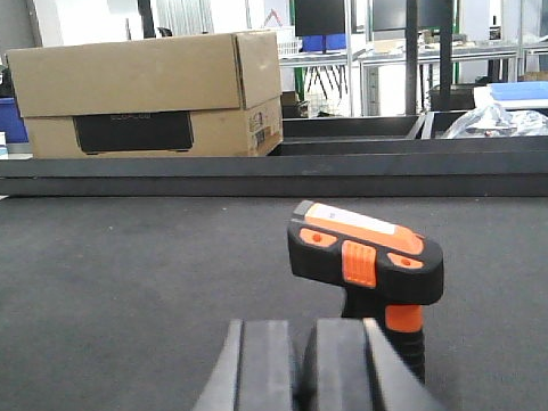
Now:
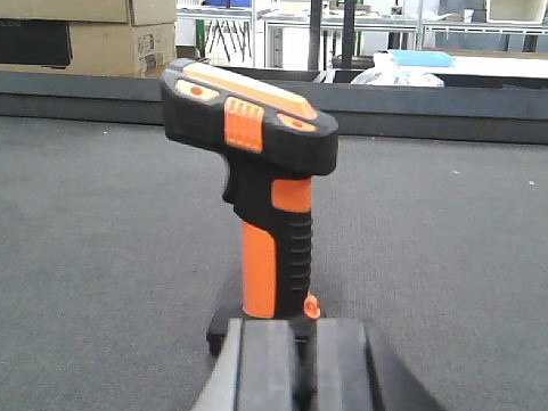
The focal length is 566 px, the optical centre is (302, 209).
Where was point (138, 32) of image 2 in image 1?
[249, 114]
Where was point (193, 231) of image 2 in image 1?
[310, 317]
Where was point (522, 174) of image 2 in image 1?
out of view
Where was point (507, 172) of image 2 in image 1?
out of view
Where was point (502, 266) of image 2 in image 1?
out of view
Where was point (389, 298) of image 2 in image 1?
[503, 394]
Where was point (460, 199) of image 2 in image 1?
out of view
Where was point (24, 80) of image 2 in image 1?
[154, 165]
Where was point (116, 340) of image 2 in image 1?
out of view
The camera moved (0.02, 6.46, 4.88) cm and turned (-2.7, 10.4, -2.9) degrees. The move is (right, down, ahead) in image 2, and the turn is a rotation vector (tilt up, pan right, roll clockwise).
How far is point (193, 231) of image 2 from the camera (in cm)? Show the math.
Match in image 1: (310, 317)
Lens distortion: small
With the camera's turn undone = (310, 317) rotated by (2.7, -10.4, 2.9) degrees = (202, 289)
Disparity in y = 289 − 231 = 58 px
Pixels from centre = 289 − 209 = 80 px
Depth = (focal length × move down − pixels from centre × move ahead) ÷ disparity = (566 × 6.46 − 80 × 4.88) ÷ 58 = (3656.36 − 390.4) ÷ 58 = 3265.96 ÷ 58 = 56.3 cm
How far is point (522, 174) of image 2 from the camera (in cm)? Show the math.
Match in image 1: out of view, so can't triangulate
Depth by eye ≈ 75.8 cm
